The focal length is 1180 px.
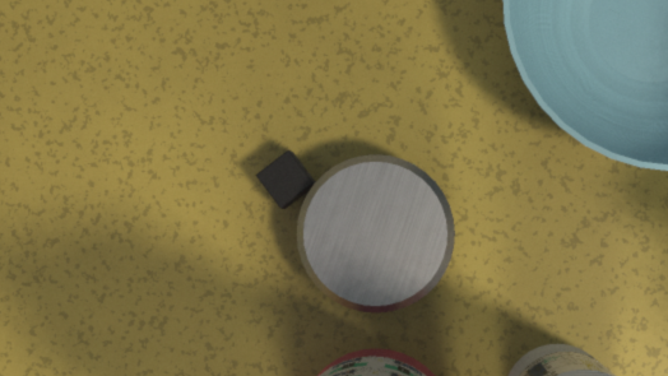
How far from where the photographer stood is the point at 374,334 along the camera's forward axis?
66.4 centimetres

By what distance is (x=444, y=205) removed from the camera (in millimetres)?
630

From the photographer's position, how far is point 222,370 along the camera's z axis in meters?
0.671

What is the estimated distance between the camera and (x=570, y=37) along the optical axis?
2.143 feet

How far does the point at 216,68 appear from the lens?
676mm

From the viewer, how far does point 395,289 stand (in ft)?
2.064

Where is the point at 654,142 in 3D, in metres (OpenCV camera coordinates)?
(0.170, -0.024, 0.625)

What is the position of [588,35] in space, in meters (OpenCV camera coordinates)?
(0.141, -0.085, 0.655)

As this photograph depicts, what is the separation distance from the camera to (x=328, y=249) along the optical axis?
63.3 centimetres

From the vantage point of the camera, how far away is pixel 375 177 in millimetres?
632

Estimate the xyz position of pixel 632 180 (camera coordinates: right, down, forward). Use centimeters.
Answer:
(16.6, -0.4, 65.5)

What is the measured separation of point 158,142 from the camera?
677 millimetres
